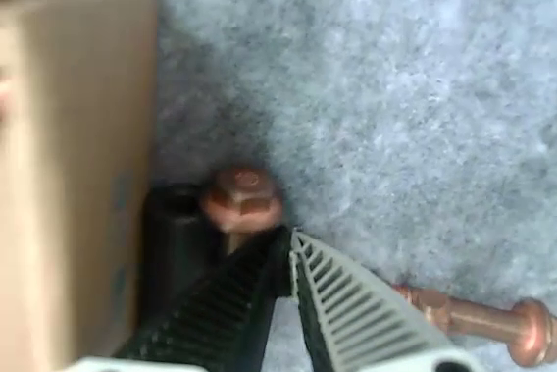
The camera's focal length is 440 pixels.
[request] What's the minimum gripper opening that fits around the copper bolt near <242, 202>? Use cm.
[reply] 1.7 centimetres
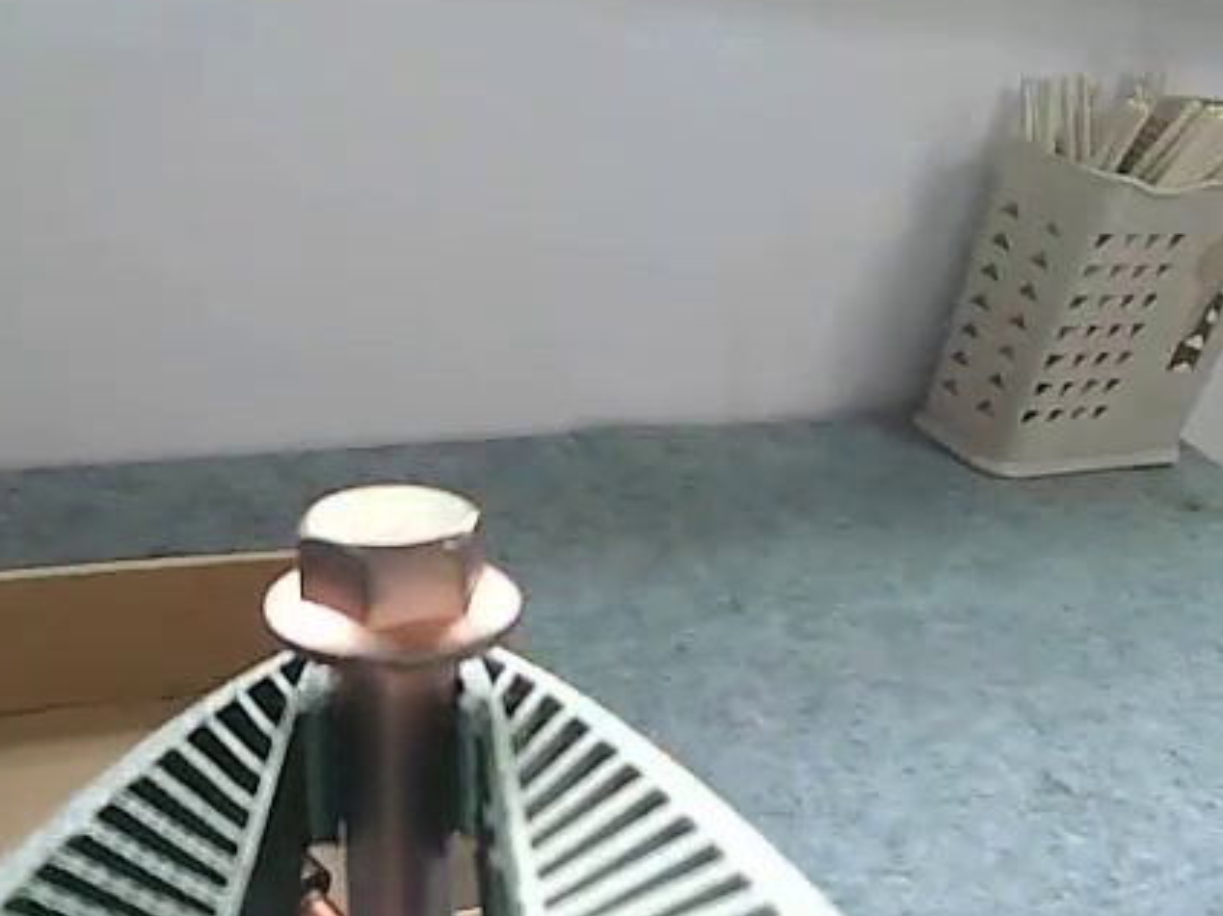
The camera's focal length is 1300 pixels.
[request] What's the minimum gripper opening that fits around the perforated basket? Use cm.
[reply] 14.0 centimetres
